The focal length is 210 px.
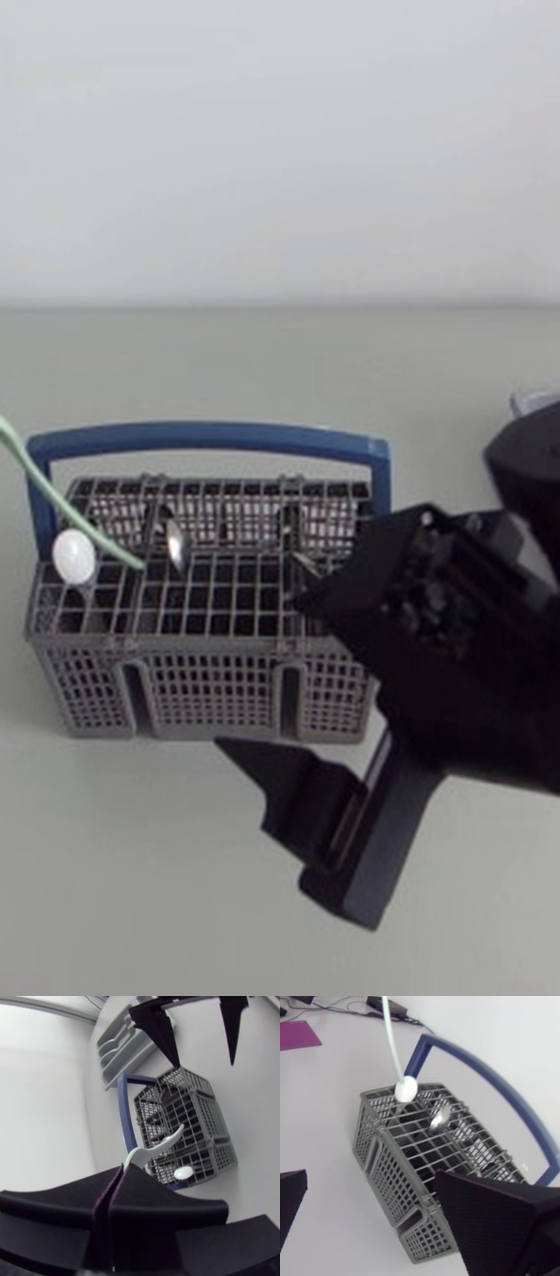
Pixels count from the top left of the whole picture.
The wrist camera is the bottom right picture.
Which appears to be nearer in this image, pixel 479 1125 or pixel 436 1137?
pixel 436 1137

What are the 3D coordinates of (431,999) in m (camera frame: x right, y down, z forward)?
(0.090, -0.654, 0.856)

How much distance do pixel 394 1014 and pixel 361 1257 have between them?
1.015m

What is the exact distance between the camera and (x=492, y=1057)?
747mm

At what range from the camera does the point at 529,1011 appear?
563mm

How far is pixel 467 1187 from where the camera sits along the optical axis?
8.0 centimetres

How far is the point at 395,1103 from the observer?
0.874 feet

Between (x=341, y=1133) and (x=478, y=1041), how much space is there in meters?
0.687

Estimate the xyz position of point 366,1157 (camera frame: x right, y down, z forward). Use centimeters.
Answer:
(-7.3, 3.0, 28.0)

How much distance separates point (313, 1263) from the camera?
0.196m

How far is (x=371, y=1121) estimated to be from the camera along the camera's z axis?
0.241 meters

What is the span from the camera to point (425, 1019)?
934 mm

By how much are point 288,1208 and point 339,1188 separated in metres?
0.229

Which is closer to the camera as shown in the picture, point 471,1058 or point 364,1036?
point 471,1058

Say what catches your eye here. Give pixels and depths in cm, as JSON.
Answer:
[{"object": "metal spoon", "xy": [439, 1113], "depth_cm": 22.8}, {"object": "grey cutlery basket", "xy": [404, 1165], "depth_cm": 20.4}]

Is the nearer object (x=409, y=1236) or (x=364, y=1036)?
(x=409, y=1236)

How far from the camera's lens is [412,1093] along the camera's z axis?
259 mm

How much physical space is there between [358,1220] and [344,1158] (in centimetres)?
10.6
